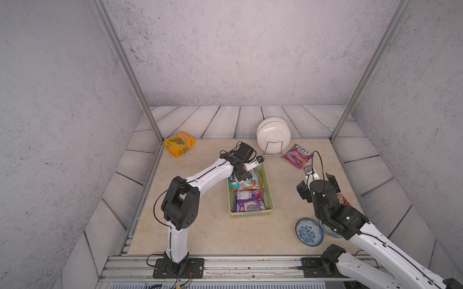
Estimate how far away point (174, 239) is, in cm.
56.7
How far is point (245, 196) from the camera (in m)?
0.904
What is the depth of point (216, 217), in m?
0.894
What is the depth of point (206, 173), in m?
0.571
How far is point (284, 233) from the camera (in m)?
0.846
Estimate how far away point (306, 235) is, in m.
0.824
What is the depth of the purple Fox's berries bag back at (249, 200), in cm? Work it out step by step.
Endpoints: (248, 189), (250, 211)
Physical size ≈ 10.8 cm
Apparent size = sqrt((250 - 248)^2 + (211 - 189)^2) = 22 px
Focal length ≈ 180 px
Depth = focal length * physical size / apparent size = 180 * 10.8 / 22 = 88.4 cm
